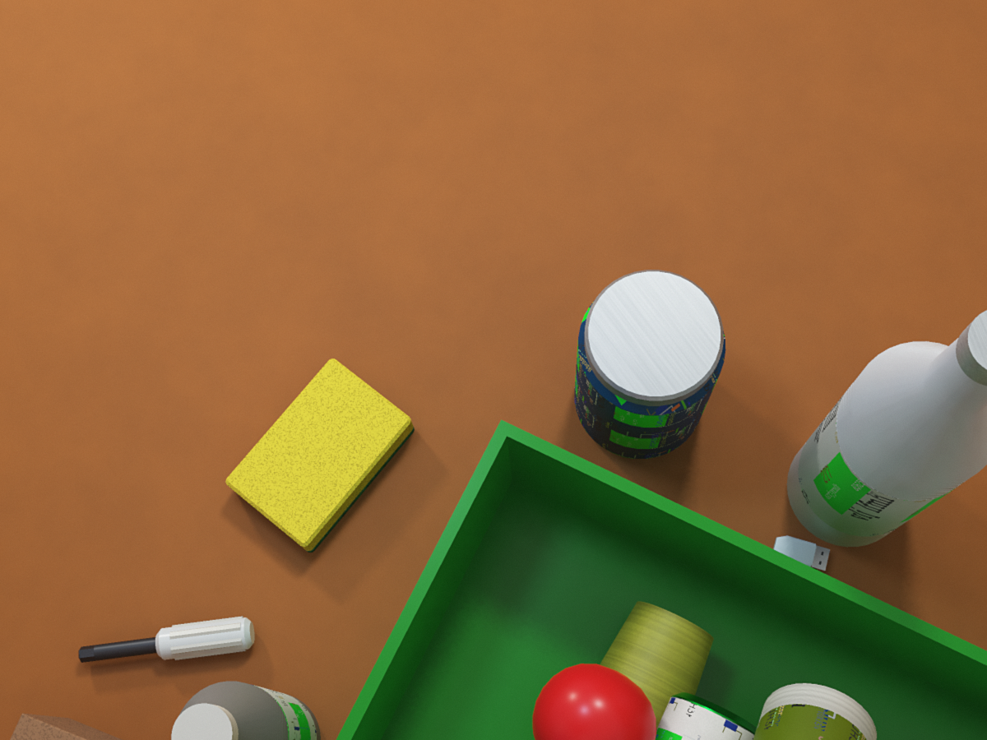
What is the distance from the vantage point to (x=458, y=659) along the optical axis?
0.807m

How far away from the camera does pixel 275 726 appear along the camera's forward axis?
68.0 cm

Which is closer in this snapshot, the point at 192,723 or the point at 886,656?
the point at 192,723

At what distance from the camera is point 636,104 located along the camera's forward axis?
0.918 metres

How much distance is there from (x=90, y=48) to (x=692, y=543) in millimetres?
567

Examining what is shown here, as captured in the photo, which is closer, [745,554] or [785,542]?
[745,554]

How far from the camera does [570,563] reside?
2.697 ft

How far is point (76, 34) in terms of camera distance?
95.3 cm

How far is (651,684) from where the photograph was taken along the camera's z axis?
736 mm

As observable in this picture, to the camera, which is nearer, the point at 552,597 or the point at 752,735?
the point at 752,735

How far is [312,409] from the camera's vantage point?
0.834 m

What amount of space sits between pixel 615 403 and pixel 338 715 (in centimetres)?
26.5

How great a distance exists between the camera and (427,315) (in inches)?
34.57

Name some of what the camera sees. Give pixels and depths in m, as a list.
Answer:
- jar [647,363]: 0.721 m
- sponge [321,455]: 0.825 m

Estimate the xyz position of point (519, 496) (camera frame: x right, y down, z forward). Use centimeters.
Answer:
(1.7, 8.2, 83.6)

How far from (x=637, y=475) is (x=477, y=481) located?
0.157 m

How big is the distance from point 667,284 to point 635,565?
193 mm

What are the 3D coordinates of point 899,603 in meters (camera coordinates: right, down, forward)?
(0.254, 0.146, 0.810)
